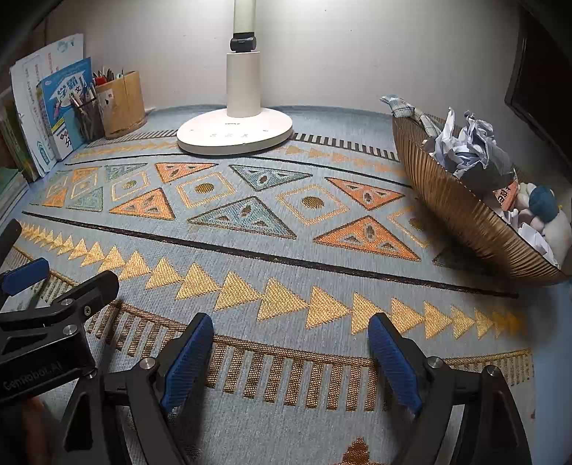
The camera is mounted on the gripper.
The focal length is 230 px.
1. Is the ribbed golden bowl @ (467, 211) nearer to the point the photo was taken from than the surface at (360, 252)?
yes
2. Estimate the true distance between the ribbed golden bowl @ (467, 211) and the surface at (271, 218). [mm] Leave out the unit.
143
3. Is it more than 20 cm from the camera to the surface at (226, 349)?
no
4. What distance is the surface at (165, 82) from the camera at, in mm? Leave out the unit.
322
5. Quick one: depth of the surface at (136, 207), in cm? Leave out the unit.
18.1
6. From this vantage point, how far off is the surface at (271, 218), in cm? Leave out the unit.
17.6
